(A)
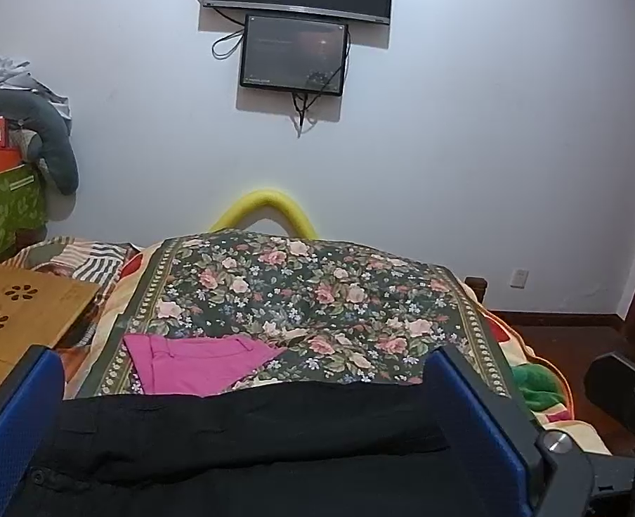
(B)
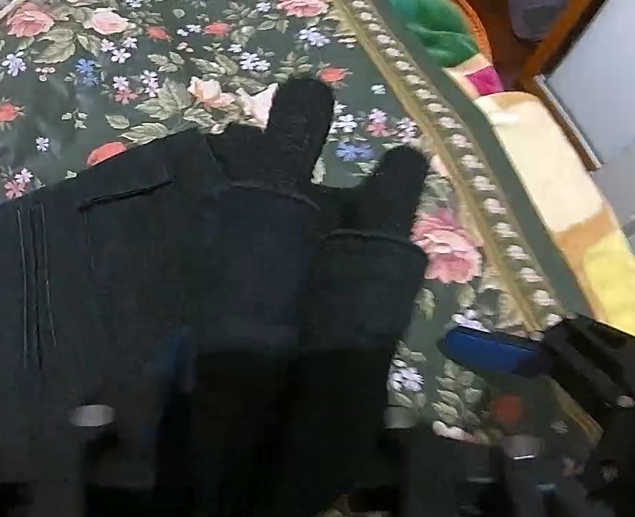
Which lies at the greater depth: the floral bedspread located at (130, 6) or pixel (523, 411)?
The floral bedspread located at (130, 6).
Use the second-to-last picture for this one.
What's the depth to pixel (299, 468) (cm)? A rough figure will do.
~43 centimetres.
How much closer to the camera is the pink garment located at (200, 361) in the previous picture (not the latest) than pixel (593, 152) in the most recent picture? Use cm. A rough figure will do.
47 centimetres.
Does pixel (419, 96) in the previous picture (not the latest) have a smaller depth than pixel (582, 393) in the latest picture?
No.
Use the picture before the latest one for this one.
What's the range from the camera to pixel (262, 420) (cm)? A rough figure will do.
~51 centimetres.
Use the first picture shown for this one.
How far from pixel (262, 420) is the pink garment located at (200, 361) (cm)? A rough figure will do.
~24 centimetres.
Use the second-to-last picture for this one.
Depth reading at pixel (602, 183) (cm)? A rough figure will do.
~189 centimetres.
